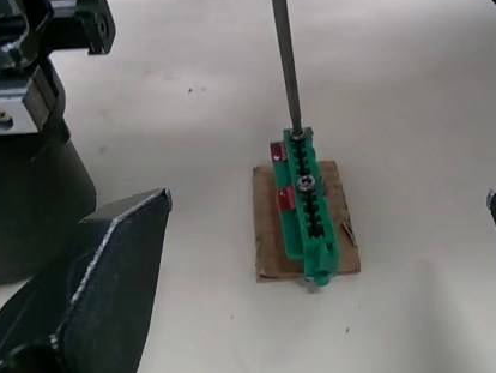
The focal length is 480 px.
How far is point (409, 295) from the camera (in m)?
0.126
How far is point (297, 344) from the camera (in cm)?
11.8
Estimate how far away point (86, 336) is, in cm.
6.2
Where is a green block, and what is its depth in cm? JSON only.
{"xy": [303, 209], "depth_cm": 12.8}
